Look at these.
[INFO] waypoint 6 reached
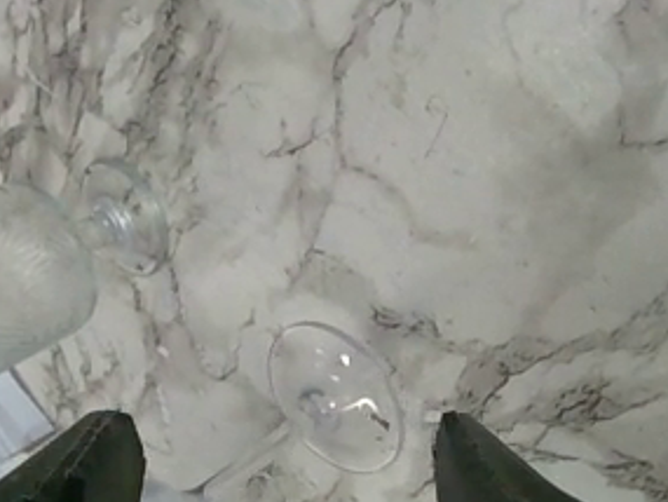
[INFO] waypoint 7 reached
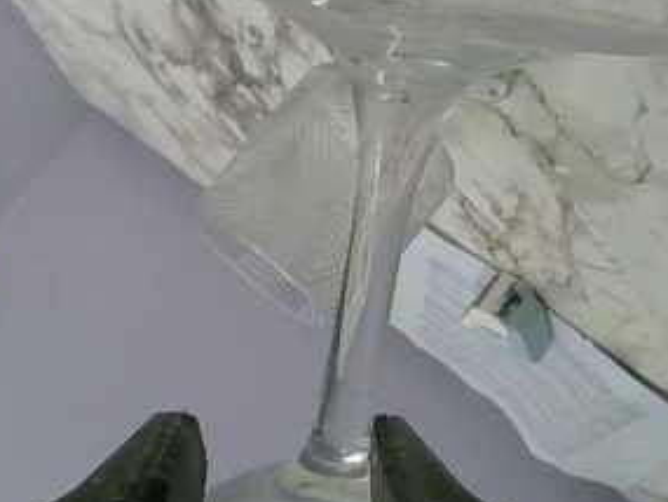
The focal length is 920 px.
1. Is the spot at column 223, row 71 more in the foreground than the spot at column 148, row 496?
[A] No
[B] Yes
A
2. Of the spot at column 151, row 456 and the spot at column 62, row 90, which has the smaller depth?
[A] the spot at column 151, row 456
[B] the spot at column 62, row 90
A
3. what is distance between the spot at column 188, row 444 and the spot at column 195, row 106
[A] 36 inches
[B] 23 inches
B
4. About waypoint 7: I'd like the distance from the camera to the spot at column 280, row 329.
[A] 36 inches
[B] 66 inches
A
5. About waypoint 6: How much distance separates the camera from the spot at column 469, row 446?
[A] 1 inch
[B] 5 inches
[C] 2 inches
B
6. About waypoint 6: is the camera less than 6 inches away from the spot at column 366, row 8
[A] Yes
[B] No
B
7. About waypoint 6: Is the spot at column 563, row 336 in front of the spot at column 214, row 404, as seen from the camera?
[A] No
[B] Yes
B
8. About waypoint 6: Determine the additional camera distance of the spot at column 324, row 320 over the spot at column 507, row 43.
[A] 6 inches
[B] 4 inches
B
